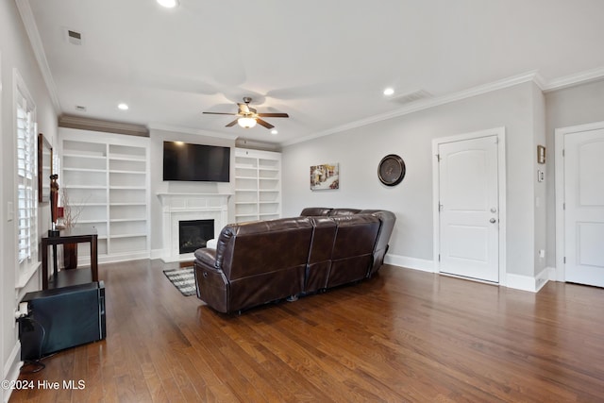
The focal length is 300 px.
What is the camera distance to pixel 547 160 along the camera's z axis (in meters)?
4.11

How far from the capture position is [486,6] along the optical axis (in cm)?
238

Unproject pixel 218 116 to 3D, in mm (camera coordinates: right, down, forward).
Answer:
(-1531, -1557, 5426)

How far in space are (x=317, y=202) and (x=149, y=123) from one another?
3839mm

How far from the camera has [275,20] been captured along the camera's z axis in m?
2.56

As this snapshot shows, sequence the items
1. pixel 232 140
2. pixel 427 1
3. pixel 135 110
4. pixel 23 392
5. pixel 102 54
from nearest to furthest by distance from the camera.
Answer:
pixel 23 392
pixel 427 1
pixel 102 54
pixel 135 110
pixel 232 140

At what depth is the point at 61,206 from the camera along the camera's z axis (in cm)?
495

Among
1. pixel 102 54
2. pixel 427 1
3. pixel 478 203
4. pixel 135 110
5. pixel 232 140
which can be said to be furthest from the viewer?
pixel 232 140

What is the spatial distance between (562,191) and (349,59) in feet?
11.3

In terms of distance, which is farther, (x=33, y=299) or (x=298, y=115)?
(x=298, y=115)

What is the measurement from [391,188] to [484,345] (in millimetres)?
3266

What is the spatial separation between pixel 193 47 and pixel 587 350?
14.1 ft

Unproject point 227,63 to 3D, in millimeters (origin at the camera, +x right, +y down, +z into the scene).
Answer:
(-832, -1547, 3324)

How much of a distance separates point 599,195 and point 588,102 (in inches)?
47.5

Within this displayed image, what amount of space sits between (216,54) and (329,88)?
161cm

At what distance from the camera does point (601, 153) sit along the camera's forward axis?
375 cm

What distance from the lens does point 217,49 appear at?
9.93 ft

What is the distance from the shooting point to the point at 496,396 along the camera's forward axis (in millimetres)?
1768

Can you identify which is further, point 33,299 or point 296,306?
point 296,306

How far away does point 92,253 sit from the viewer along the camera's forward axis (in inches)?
129

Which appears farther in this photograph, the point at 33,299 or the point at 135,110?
the point at 135,110

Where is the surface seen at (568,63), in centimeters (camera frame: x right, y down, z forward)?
(306, -158, 340)

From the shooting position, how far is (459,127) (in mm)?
4383
